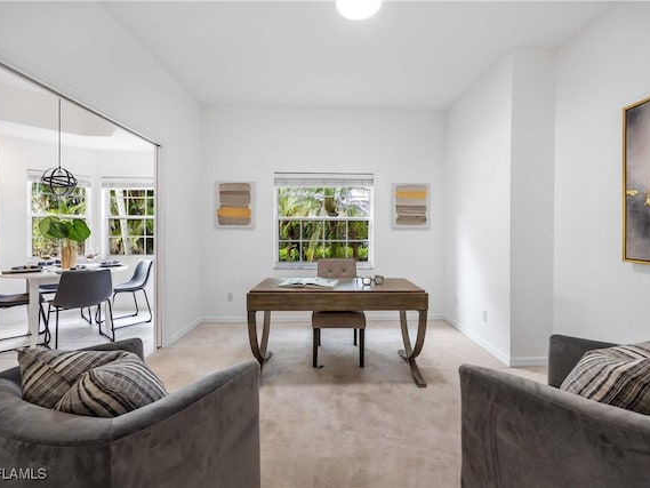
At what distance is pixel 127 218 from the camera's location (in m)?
5.35

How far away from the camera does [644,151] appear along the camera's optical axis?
77.0 inches

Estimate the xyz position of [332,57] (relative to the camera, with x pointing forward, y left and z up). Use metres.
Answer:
(2.98, -0.08, 1.71)

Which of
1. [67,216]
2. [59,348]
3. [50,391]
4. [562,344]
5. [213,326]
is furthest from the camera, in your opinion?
[67,216]

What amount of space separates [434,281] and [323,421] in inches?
109

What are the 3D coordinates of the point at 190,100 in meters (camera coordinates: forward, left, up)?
(3.86, 1.58, 1.69)

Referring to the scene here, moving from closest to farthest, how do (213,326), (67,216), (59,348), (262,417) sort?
(262,417)
(59,348)
(213,326)
(67,216)

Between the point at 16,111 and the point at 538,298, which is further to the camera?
the point at 16,111

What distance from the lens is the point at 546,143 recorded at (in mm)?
2758

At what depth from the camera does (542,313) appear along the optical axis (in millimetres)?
2809

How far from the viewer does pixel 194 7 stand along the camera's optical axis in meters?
2.34

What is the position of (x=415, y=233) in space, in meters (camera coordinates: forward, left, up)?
(4.28, -1.20, 0.14)

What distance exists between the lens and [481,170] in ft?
10.8

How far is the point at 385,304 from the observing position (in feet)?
8.37

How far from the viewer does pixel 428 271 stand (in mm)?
4276

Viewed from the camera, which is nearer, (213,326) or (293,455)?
(293,455)

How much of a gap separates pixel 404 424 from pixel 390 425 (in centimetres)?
9

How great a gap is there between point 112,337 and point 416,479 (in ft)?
11.1

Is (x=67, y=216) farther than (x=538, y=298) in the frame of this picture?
Yes

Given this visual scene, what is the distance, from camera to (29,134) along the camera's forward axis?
451cm

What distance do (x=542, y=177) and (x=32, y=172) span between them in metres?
6.41

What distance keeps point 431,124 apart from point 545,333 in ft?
9.26

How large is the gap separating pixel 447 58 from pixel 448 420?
118 inches
